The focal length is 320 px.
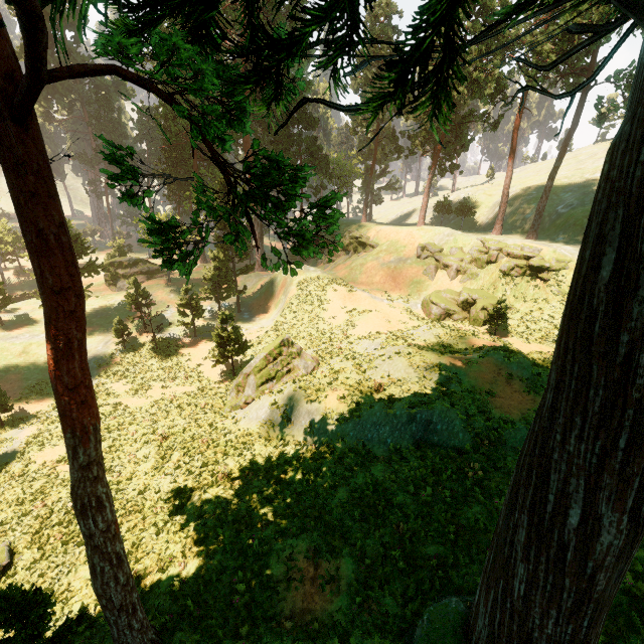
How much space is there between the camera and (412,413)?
14.2 m

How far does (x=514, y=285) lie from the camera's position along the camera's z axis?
3303 centimetres

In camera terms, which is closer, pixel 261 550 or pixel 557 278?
pixel 261 550

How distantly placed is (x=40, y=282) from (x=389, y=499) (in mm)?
12173

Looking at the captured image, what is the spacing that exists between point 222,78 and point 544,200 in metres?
45.2

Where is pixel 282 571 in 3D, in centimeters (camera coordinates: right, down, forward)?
(-122, 763, 987)

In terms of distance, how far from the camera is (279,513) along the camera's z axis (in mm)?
12109

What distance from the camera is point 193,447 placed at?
1700cm

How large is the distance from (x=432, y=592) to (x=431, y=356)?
11.5m

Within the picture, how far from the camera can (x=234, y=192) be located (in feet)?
20.7

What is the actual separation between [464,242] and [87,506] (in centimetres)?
4191

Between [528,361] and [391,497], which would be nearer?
[391,497]

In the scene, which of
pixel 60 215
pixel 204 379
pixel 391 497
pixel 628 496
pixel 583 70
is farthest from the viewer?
pixel 583 70

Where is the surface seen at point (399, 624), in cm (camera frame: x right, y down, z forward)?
(201, 779, 830)

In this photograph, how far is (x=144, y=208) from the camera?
652cm

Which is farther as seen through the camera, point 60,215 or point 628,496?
point 60,215

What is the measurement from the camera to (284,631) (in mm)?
8422

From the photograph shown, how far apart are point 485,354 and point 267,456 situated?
12784mm

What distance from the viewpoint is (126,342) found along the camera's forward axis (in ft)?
114

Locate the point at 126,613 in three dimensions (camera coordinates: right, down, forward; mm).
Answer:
(-4706, 7004, 7742)

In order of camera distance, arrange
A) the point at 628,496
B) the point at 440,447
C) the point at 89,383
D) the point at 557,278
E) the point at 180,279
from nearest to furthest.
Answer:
the point at 628,496, the point at 89,383, the point at 440,447, the point at 557,278, the point at 180,279

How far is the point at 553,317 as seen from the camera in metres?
29.7

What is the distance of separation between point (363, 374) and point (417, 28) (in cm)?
1681
